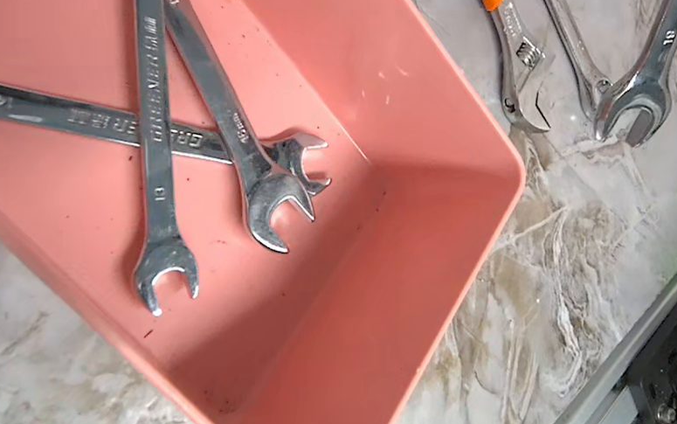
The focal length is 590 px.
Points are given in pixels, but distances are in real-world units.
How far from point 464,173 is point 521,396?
16.0 cm

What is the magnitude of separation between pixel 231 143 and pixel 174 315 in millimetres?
70

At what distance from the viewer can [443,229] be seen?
265 millimetres

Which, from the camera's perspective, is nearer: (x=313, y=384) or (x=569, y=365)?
(x=313, y=384)

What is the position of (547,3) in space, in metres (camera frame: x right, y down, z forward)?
(0.149, -0.139, 0.399)

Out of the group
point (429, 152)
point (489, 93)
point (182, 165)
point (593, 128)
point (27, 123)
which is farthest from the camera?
point (593, 128)

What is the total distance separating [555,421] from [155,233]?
27.4cm

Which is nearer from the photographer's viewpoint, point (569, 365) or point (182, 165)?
point (182, 165)

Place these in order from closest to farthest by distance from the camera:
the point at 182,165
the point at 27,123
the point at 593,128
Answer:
the point at 27,123 < the point at 182,165 < the point at 593,128

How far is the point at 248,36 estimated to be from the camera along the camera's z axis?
0.273 meters

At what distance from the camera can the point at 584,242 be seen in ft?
1.332

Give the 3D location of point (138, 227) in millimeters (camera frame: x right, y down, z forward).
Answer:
(-80, 5, 244)

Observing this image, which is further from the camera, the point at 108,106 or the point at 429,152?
the point at 429,152

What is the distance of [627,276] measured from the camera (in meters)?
0.430

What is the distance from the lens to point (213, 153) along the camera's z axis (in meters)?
0.258

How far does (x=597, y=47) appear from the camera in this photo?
43.1cm

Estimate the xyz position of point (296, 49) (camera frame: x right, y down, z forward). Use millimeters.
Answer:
(-20, -73, 275)

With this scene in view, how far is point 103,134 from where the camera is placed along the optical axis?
0.233 metres

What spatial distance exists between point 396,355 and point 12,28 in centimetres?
18.6

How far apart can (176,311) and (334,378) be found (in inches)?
2.72

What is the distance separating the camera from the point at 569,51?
16.16 inches

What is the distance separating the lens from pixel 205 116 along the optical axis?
26.1 centimetres

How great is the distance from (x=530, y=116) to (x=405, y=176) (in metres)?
0.131
